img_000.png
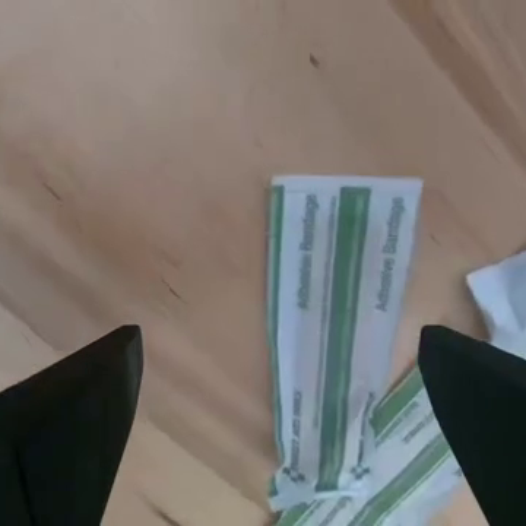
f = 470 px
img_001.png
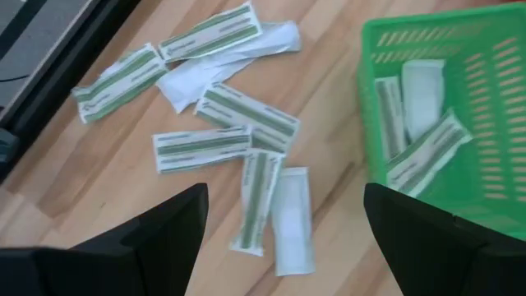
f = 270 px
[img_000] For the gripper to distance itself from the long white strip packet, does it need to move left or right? left
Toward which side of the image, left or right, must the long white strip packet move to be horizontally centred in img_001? right
